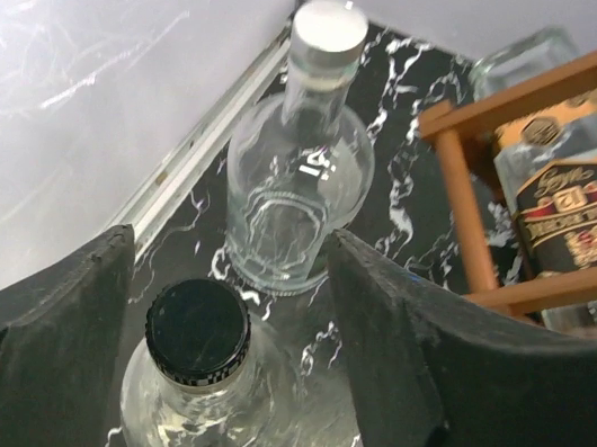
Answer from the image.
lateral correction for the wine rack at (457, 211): right
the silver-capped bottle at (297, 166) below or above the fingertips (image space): above
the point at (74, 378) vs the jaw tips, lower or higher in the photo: lower
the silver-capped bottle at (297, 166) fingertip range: 14 centimeters
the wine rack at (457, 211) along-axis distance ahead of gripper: 7 centimeters
